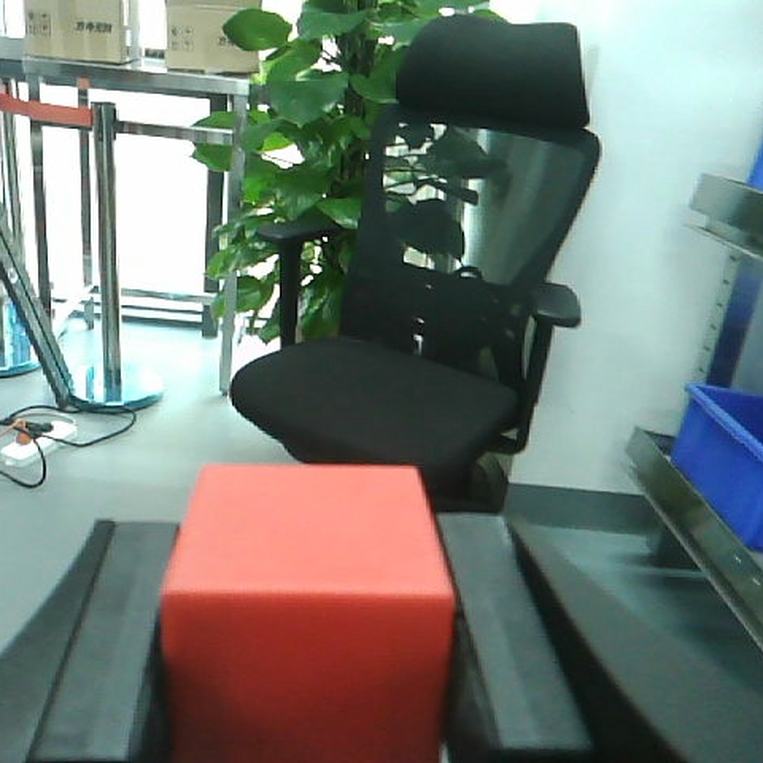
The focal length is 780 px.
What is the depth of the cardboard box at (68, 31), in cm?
213.7
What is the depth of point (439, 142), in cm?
170.7
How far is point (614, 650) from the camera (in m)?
0.08
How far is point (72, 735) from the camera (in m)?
0.07
